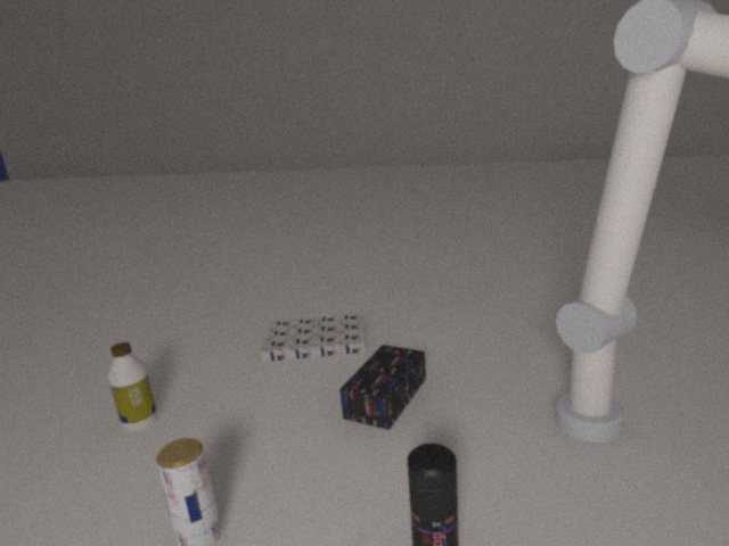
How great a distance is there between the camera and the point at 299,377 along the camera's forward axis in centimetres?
100.7

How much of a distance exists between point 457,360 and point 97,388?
71.3 centimetres

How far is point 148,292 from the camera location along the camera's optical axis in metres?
1.545

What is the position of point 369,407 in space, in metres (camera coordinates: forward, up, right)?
(0.829, -0.215, 0.008)

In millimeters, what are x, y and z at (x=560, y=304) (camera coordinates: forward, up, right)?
(1233, -74, 467)

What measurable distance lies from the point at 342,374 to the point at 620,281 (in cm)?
52.9

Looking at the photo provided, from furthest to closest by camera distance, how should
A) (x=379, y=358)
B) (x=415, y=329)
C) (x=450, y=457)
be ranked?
(x=415, y=329) > (x=379, y=358) > (x=450, y=457)

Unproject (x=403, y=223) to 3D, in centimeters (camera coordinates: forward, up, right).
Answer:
(210.4, 20.1, 15.9)

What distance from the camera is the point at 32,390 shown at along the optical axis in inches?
40.90

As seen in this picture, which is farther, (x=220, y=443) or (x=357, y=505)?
(x=220, y=443)

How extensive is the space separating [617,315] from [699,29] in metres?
0.356

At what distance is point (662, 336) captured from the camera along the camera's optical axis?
1047 mm

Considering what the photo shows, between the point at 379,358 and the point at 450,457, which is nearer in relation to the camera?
the point at 450,457

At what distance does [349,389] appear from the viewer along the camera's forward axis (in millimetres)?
839

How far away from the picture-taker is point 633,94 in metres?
0.593

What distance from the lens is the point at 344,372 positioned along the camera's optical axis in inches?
39.74

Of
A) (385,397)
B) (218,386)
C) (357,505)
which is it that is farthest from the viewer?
(218,386)

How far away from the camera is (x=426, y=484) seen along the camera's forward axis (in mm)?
541

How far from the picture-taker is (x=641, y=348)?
100.6 centimetres

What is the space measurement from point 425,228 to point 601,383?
1.312m

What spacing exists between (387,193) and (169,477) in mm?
2278

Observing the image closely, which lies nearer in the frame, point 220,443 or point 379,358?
point 220,443

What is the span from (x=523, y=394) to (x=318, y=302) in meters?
0.633
